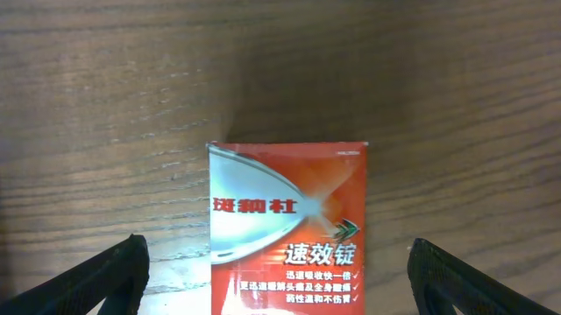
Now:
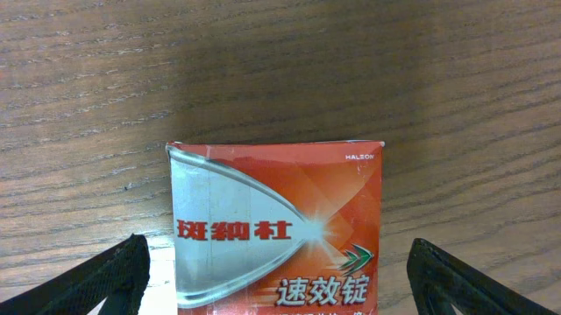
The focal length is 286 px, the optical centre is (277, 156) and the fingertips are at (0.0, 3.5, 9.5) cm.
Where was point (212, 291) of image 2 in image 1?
[237, 251]
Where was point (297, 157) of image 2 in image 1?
[302, 152]
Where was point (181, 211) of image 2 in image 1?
[217, 191]
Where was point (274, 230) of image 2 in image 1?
[284, 206]
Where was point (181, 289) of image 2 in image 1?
[215, 249]
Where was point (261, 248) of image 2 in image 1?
[274, 219]
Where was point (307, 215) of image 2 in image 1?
[308, 196]
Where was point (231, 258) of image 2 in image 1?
[252, 226]
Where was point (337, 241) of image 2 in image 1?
[331, 216]
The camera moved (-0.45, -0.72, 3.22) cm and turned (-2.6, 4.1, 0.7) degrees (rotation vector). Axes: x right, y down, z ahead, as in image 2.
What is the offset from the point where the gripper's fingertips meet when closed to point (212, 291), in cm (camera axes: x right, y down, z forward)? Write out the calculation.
Match in image 1: (237, 251)
Lens distortion: small
Corrected for the turn = (237, 251) rotated by (2.6, -4.1, -0.7) degrees = (218, 238)
Shift in y = 238 - 291 = -53 px
Pixels from centre = 238 - 156 = 82 px
Depth = (focal length * move down - pixels from centre * move ahead) / shift = (286 * (-0.72) - 82 * 3.22) / (-53) = (-205.92 - 264.04) / (-53) = -469.96 / (-53) = 8.9 cm
Right of the camera = (x - centre x) * depth / focal length = (212 - 277) * 8.9 / 286 = -2.0 cm
Down from the camera = (y - centre y) * depth / focal length = (291 - 156) * 8.9 / 286 = 4.2 cm
From the fingertips = (right, down, depth) - fingertips = (-2.0, 4.2, 8.9) - (0.0, 3.5, 9.5) = (-2.0, 0.7, -0.6) cm
Would the fingertips close on that exact spot? maybe
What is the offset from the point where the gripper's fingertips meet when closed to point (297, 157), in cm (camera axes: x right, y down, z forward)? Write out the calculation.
Match in image 1: (302, 152)
Lens distortion: small
Corrected for the turn = (302, 152) rotated by (2.6, -4.1, -0.7) degrees = (281, 139)
Shift in y = 139 - 157 = -18 px
Pixels from centre = 139 - 156 = -17 px
Depth = (focal length * move down - pixels from centre * move ahead) / shift = (286 * (-0.72) - (-17) * 3.22) / (-18) = (-205.92 - (-54.74)) / (-18) = -151.18 / (-18) = 8.4 cm
Right of the camera = (x - centre x) * depth / focal length = (297 - 277) * 8.4 / 286 = 0.6 cm
Down from the camera = (y - centre y) * depth / focal length = (157 - 156) * 8.4 / 286 = 0.0 cm
From the fingertips = (right, down, depth) - fingertips = (0.6, 0.0, 8.4) - (0.0, 3.5, 9.5) = (0.6, -3.5, -1.1) cm
Would the fingertips close on that exact spot? no
